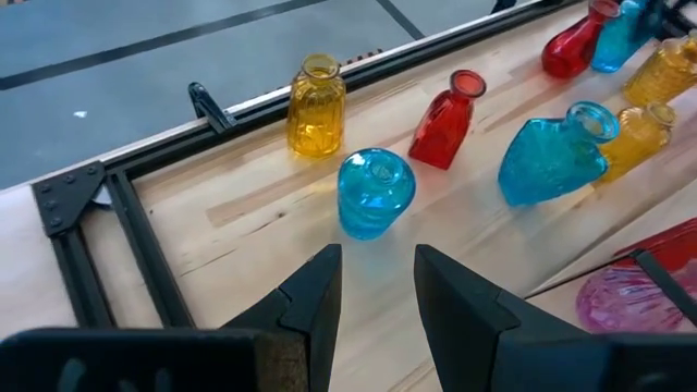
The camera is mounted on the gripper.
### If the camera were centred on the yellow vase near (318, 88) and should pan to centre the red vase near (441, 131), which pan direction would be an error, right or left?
Left.

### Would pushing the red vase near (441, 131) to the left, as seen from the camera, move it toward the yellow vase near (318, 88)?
Yes.

